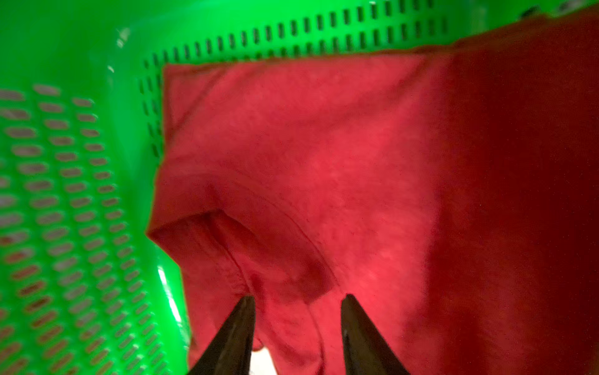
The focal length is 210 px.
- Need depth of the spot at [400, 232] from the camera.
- 9.7 centimeters.
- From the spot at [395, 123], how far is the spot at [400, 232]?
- 4.6 centimeters.
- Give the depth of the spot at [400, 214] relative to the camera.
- 9.6 centimeters.
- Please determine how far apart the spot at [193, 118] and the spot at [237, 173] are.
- 3.3 centimeters.
